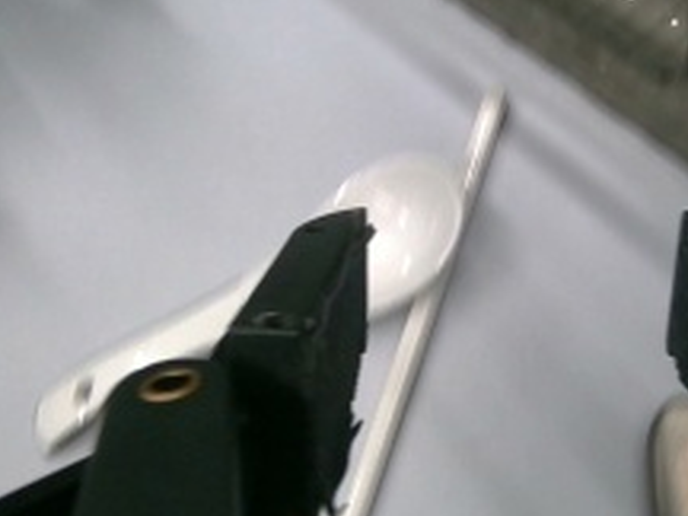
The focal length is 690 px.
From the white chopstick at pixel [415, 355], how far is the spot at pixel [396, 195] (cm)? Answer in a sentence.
The Euclidean distance from the white chopstick at pixel [415, 355] to the spot at pixel [396, 195] measures 5 centimetres.
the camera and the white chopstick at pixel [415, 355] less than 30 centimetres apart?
Yes
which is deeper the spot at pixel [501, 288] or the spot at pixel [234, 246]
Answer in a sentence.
Of the two, the spot at pixel [501, 288] and the spot at pixel [234, 246], the farther is the spot at pixel [234, 246].
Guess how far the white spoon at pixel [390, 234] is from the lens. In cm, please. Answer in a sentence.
The white spoon at pixel [390, 234] is at a depth of 20 centimetres.
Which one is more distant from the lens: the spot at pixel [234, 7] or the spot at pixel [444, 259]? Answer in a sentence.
Measured from the camera, the farther of the spot at pixel [234, 7] and the spot at pixel [444, 259] is the spot at pixel [234, 7].
